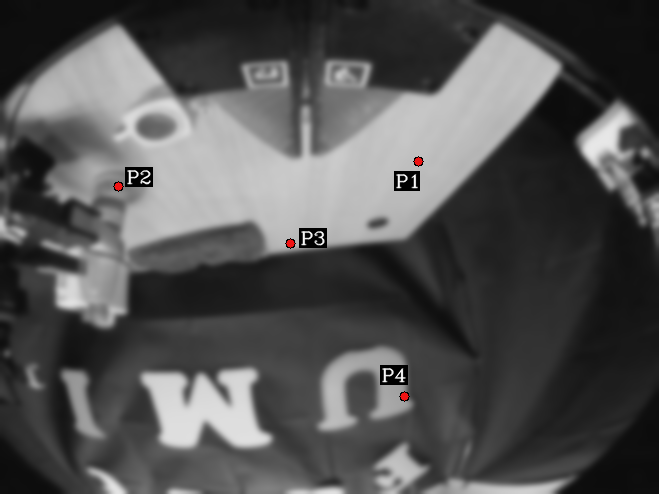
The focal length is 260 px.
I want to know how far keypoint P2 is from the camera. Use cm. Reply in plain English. The picture puts keypoint P2 at a depth of 26.6 cm.
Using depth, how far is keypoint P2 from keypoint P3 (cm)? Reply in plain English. The 3D distance between keypoint P2 and keypoint P3 comes to 45.6 cm.
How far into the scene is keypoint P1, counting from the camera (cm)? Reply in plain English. The z-distance from the camera to keypoint P1 is 37.6 cm.
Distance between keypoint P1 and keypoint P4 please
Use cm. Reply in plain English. A string stretched from keypoint P1 to keypoint P4 would measure 73.7 cm.
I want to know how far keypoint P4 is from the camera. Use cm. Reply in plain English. Keypoint P4 lies at roughly 64.1 cm from the camera.
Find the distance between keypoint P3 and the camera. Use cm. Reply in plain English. Keypoint P3 is at a depth of 66.4 cm.
